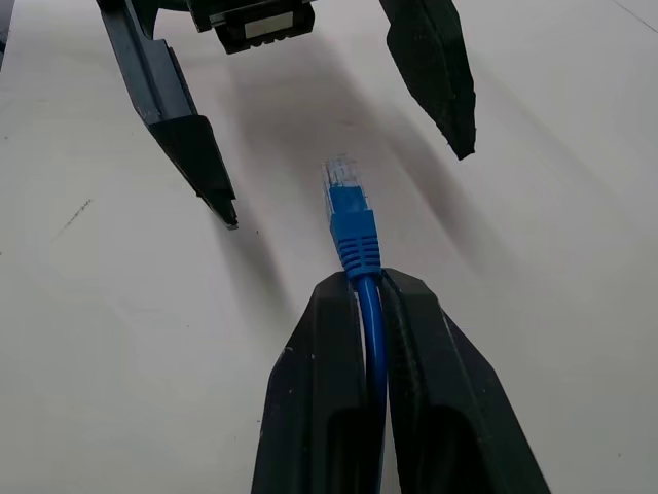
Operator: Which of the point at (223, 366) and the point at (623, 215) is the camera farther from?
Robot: the point at (623, 215)
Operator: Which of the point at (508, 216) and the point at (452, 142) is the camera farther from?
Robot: the point at (508, 216)
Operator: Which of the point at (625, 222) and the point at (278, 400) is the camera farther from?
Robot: the point at (625, 222)
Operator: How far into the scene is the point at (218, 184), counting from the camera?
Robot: 11.3 cm
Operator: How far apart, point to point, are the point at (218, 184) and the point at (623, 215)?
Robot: 17.0 cm
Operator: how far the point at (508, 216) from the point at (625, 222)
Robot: 5.2 cm
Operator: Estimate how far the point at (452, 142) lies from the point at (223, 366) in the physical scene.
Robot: 10.2 cm
